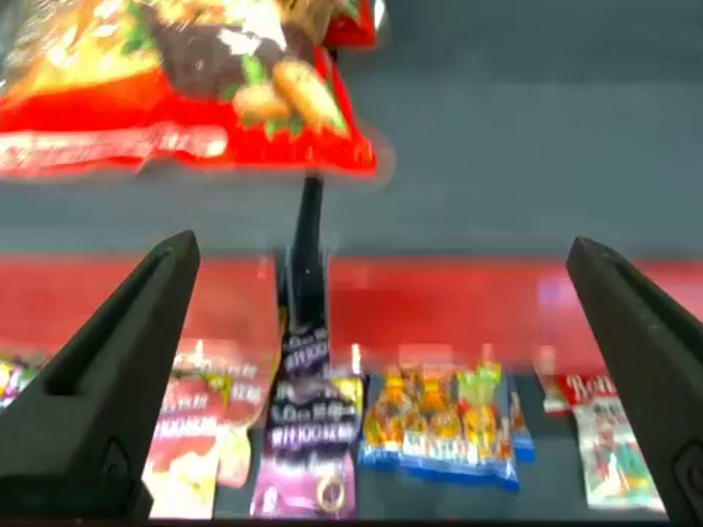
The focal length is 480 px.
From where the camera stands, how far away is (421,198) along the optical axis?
0.561 ft

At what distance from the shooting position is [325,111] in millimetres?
182

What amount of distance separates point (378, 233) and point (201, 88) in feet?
0.289

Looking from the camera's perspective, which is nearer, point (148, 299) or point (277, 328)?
point (148, 299)

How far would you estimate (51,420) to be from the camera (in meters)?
0.071

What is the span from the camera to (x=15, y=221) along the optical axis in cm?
16.1

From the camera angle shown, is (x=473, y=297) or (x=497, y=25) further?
(x=497, y=25)

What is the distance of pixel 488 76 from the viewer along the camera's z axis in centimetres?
22.8

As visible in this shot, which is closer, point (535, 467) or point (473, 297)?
point (473, 297)

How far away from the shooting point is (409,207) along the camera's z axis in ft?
0.552

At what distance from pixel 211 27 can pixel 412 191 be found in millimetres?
94

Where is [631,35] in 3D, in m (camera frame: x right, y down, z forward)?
(0.150, -0.122, 0.258)

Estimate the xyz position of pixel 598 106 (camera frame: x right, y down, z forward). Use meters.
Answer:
(0.108, -0.069, 0.211)

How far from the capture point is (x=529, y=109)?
0.209 m

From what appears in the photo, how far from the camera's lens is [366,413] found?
1.402 feet

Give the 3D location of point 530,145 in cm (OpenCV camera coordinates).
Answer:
(7.1, -4.7, 19.2)

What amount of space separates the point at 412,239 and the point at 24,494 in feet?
0.399

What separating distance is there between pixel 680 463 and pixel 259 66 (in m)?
0.170

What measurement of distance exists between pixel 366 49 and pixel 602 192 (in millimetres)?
138

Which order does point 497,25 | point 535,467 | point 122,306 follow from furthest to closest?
point 535,467, point 497,25, point 122,306

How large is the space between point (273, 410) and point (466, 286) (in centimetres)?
34.7

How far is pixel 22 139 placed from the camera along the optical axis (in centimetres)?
17.7

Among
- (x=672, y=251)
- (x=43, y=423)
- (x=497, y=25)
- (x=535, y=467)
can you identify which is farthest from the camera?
(x=535, y=467)
